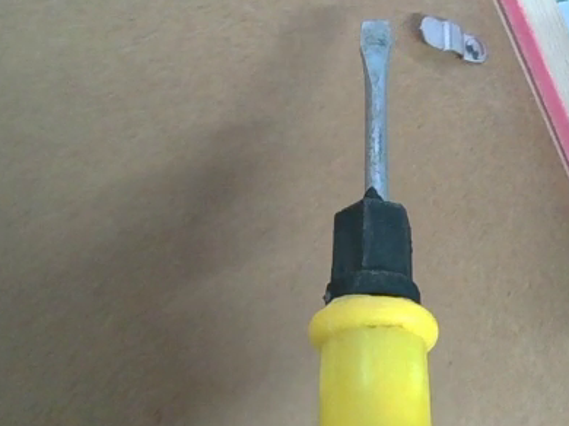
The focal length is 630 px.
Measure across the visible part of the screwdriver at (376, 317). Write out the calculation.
True size ≈ 1.7 cm
Edge pixels: (314, 317), (432, 317)
Size in pixels = 432 - 314 = 118 px
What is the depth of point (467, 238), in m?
0.17
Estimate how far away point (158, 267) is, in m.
0.13
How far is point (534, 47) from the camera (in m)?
0.18
